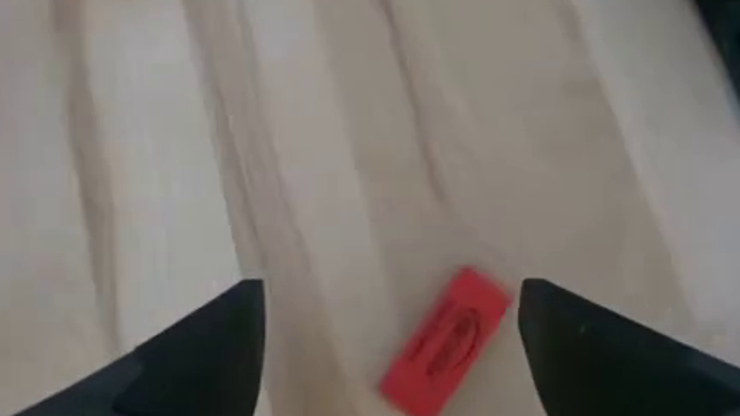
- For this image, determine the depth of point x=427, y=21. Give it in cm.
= 21.4
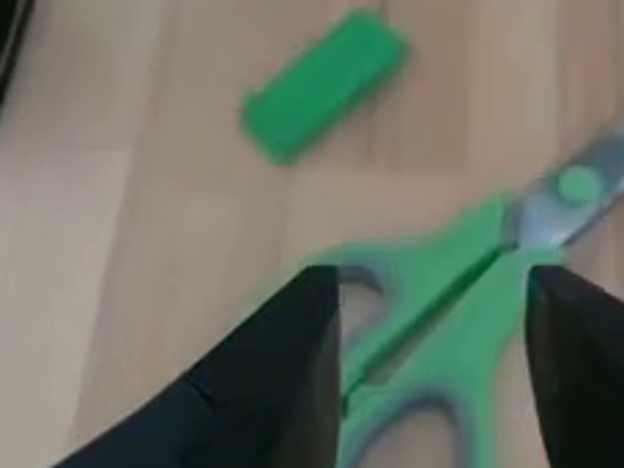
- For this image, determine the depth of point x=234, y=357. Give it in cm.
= 8.0
